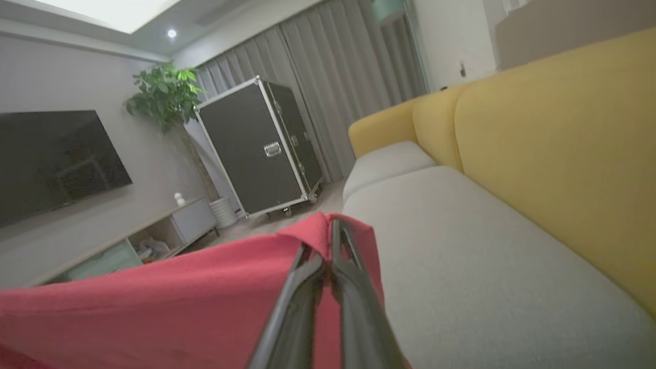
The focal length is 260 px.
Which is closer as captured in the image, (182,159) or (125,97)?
(125,97)

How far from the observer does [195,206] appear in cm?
265.4

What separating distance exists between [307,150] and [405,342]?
276.4cm

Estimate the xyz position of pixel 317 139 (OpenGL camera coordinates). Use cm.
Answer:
(-14.4, 59.0, -351.3)

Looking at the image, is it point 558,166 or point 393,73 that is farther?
point 393,73

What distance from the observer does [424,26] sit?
2.498 metres

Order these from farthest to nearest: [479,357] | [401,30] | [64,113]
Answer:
[401,30] > [64,113] > [479,357]

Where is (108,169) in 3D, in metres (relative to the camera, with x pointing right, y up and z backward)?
(-1.900, 0.135, -2.205)

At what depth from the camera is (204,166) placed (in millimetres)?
3179

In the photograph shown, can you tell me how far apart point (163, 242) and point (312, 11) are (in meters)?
3.025

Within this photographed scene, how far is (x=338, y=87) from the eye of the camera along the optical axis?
3328mm

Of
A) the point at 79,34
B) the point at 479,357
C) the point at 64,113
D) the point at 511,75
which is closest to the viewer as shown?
the point at 479,357

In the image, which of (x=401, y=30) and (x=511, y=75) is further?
(x=401, y=30)

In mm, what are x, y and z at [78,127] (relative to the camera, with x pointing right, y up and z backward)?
(-2031, 469, -2069)

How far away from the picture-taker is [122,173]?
2320 mm

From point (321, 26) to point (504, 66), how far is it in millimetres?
2472

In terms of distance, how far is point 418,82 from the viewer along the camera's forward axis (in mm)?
3210

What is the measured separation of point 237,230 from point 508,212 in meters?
2.670

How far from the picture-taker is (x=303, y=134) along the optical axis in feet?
10.125

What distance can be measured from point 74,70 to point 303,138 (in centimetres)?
218.3

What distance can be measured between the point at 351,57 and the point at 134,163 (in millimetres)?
2659

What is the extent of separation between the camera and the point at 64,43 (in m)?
2.221

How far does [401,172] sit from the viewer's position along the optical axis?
1423mm
